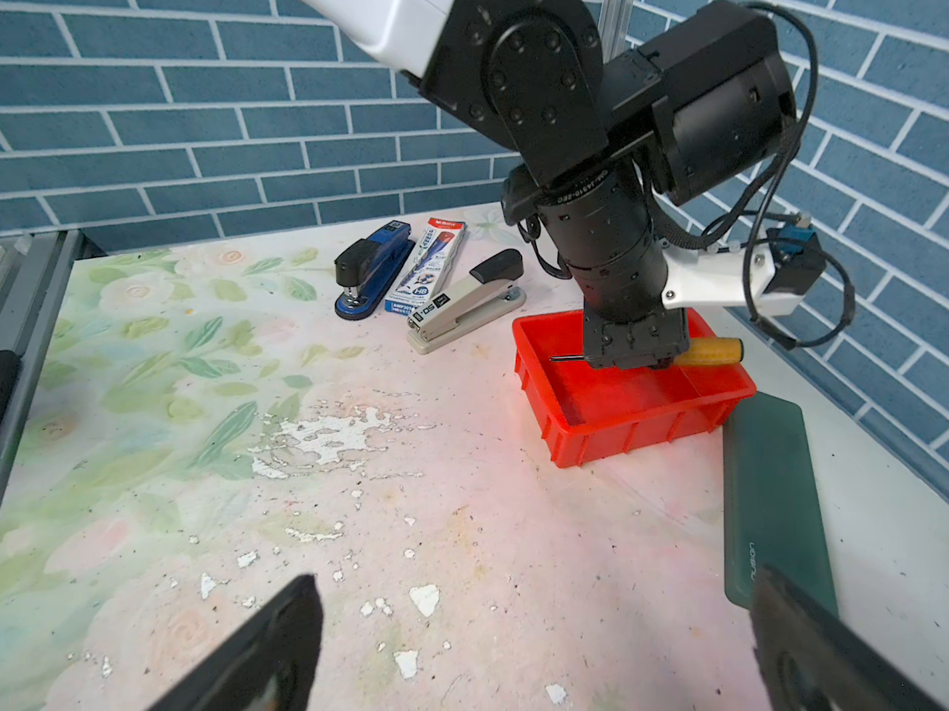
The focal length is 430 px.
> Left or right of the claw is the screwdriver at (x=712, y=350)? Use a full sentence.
In this image, the screwdriver at (x=712, y=350) sits on the gripper's right.
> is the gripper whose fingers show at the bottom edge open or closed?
Open, fingers wide apart
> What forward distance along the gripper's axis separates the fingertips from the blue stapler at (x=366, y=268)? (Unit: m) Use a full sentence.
The axial distance from the jaws to the blue stapler at (x=366, y=268) is 0.405 meters.
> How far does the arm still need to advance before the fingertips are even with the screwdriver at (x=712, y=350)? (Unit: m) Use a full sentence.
Ignoring sideways offset, the screwdriver at (x=712, y=350) is ahead of the fingertips along the tool axis by 0.204 meters.
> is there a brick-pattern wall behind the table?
Yes, there's a blue-grey brick-pattern wall with white lines behind it.
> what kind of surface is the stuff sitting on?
It's a worn tabletop with a faded floral pattern and some peeling patches.
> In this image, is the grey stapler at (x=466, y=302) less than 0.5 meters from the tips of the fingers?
Yep.
